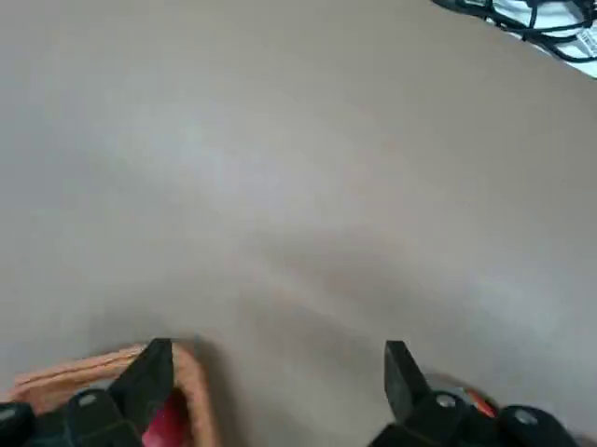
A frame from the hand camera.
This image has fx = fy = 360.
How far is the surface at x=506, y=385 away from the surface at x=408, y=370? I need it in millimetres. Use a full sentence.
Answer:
The real-world distance between the surface at x=506, y=385 and the surface at x=408, y=370 is approximately 367 mm.
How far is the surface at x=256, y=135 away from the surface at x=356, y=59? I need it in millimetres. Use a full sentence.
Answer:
The real-world distance between the surface at x=256, y=135 and the surface at x=356, y=59 is approximately 140 mm.
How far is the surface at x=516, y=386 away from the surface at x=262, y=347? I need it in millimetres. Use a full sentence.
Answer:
The real-world distance between the surface at x=516, y=386 and the surface at x=262, y=347 is approximately 285 mm.
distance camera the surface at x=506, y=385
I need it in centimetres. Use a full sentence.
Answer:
The surface at x=506, y=385 appears at a camera distance of 39.7 cm.
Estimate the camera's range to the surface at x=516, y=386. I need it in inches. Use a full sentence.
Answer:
From the lens, the surface at x=516, y=386 is about 15.6 in away.
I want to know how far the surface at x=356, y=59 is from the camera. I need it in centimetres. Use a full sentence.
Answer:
In this image, the depth of the surface at x=356, y=59 is roughly 39.9 cm.
